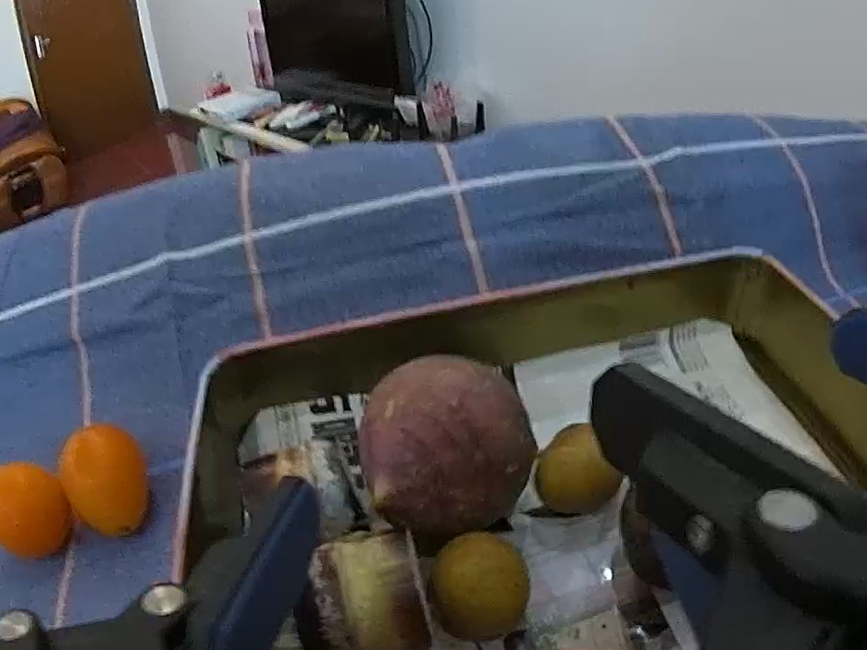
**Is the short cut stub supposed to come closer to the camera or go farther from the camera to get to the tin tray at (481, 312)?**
farther

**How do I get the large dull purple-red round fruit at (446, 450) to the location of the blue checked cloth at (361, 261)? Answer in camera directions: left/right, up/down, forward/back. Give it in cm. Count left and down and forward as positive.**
+4.1, -5.8, +9.1

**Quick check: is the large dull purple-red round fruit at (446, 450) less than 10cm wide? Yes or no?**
Yes

